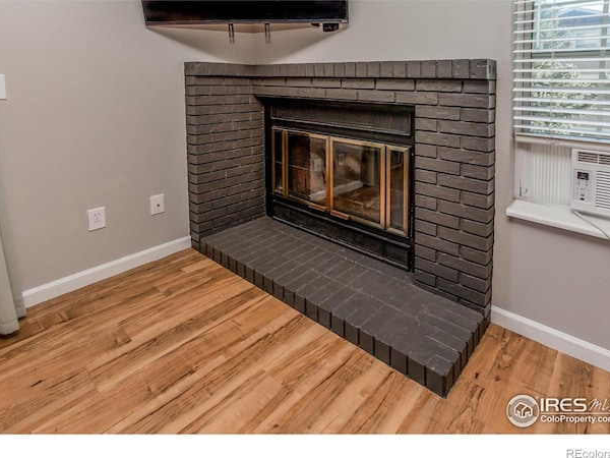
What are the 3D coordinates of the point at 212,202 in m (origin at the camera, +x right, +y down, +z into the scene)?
(-0.58, -0.17, 2.82)

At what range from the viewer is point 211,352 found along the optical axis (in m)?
1.85

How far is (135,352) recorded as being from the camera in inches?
72.9

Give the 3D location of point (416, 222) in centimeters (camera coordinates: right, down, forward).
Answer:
(52, -3, 209)

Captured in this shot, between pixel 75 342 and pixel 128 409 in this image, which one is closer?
pixel 128 409

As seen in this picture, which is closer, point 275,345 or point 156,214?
point 275,345

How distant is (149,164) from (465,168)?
1716 mm

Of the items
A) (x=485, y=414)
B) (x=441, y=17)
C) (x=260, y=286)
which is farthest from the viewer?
(x=260, y=286)

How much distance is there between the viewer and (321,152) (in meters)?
2.67

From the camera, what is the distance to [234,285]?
2.40 meters

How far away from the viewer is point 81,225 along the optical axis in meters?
2.35

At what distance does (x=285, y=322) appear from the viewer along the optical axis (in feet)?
6.74

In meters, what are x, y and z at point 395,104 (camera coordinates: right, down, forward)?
(0.42, -0.58, 2.08)

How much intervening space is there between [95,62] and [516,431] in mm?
2413

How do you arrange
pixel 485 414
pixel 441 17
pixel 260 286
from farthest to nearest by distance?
pixel 260 286, pixel 441 17, pixel 485 414

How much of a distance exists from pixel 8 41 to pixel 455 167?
6.61ft

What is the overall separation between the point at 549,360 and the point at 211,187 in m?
2.02

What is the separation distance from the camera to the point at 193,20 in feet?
7.80

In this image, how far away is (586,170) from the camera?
166 cm

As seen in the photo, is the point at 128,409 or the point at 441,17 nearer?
the point at 128,409

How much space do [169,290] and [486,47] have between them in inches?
73.5

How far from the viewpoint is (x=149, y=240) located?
2.67 meters

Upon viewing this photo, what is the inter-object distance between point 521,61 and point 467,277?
0.89 m
